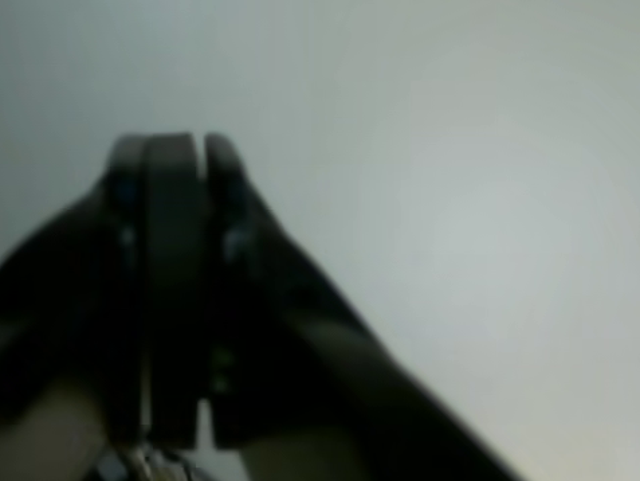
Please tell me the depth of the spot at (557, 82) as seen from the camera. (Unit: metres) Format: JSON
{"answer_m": 0.251}
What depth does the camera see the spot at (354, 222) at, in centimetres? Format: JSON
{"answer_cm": 23.2}
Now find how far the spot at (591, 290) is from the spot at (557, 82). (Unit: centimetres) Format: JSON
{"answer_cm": 6.6}
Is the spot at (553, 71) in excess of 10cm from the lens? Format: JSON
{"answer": true}
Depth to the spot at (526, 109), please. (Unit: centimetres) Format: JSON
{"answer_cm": 24.8}
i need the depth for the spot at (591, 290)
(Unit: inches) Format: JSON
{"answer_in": 9.9}
